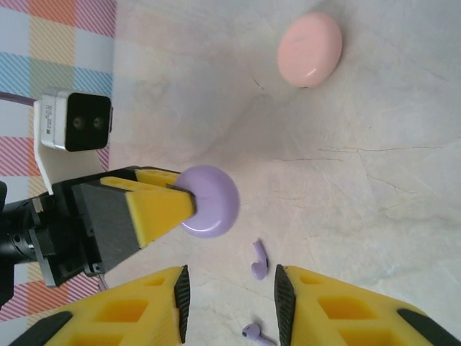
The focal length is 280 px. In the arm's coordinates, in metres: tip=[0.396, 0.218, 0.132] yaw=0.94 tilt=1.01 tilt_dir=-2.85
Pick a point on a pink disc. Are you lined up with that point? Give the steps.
Pink disc: pixel (310, 49)
Spot straight below the gripper: (391, 241)
Error right in the image ≈ -0.034 m
Error up in the image ≈ 0.123 m
Image right, in the arm's axes = (cos(yaw), sin(yaw)) = (cos(0.94), sin(0.94)) = (0.590, 0.808)
Image up, in the arm's axes = (-sin(yaw), cos(yaw)) = (-0.808, 0.590)
Move = error right × image right + error up × image up = -0.034 × (0.590, 0.808) + 0.123 × (-0.808, 0.590) = (-0.119, 0.045) m
Target = tip + move = (0.396, 0.218) + (-0.119, 0.045) = (0.277, 0.263) m
Length of the move = √((-0.119)² + 0.045²) = 0.127 m
Lined up (within 0.02 m)? 0.127 ≥ 0.02, so no
